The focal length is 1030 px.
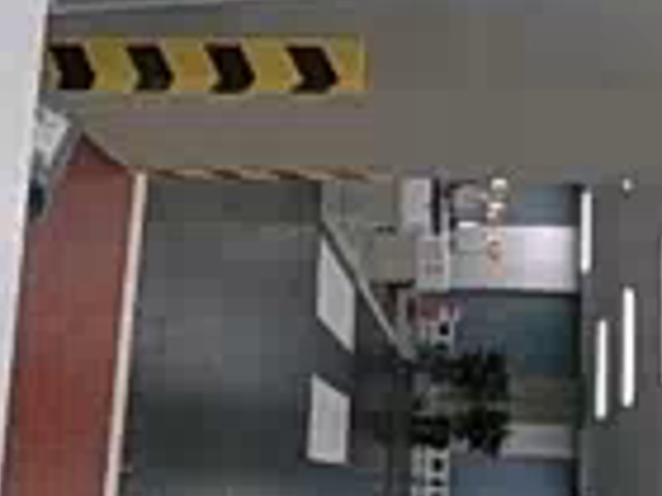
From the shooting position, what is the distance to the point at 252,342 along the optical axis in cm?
494.2

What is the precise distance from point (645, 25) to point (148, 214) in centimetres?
178.2

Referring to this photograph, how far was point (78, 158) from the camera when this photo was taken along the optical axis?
277.5cm

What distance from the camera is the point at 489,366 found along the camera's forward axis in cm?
1416.8

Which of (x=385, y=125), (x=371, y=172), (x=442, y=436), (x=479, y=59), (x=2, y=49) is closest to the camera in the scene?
(x=2, y=49)

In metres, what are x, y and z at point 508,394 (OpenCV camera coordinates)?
(2.429, 2.019, 14.104)

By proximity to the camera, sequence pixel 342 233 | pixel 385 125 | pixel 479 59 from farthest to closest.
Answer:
pixel 342 233 → pixel 385 125 → pixel 479 59

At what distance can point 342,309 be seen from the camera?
7909mm

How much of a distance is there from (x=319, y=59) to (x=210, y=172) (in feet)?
2.948

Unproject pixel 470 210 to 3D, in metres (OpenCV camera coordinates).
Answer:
(1.829, -0.495, 13.584)

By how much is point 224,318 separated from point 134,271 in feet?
3.913

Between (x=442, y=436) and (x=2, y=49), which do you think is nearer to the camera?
(x=2, y=49)

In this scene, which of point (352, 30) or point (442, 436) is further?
point (442, 436)

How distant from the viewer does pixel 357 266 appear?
8449mm

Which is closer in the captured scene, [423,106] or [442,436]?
[423,106]

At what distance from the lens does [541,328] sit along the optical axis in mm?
14120

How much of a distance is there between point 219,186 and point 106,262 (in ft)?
4.497

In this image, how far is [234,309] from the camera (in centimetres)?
457.3

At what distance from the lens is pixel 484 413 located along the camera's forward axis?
14169mm

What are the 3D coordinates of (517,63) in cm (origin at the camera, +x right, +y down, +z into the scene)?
(40.6, -40.2, 225.4)

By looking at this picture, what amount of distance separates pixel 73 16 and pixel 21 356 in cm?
81.5

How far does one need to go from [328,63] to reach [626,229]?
9.275 meters

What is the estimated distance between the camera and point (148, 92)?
96.55 inches
